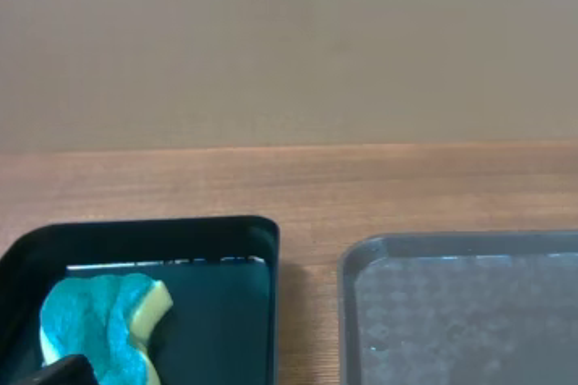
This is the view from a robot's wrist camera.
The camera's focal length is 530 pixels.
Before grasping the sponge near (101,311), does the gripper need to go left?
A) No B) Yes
B

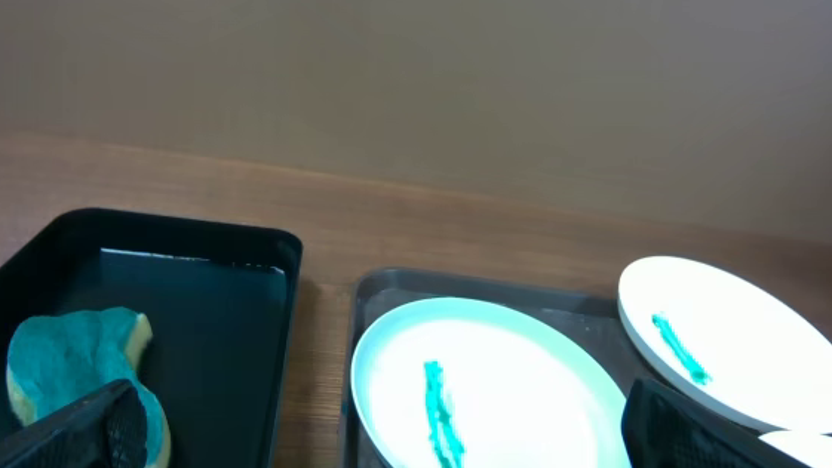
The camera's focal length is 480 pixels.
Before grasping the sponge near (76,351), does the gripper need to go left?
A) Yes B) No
A

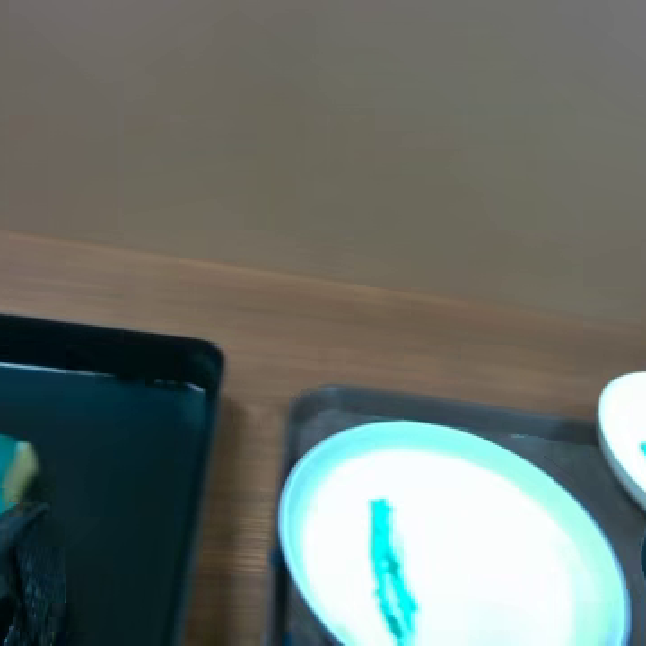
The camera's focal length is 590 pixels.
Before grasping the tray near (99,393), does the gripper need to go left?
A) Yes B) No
A

